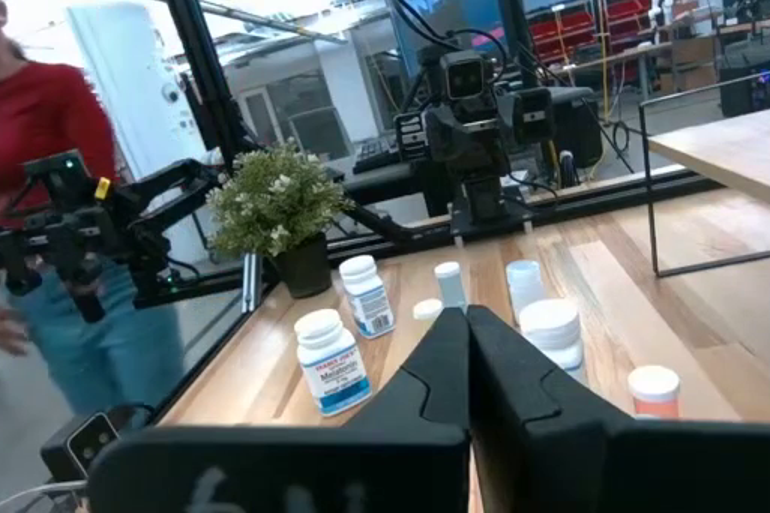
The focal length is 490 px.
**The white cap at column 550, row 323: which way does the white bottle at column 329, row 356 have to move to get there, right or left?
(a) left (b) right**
(b) right

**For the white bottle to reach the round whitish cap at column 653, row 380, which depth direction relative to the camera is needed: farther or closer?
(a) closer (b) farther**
(a) closer

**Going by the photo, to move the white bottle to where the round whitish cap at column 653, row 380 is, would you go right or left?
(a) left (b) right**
(b) right

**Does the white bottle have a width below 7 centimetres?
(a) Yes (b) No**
(a) Yes

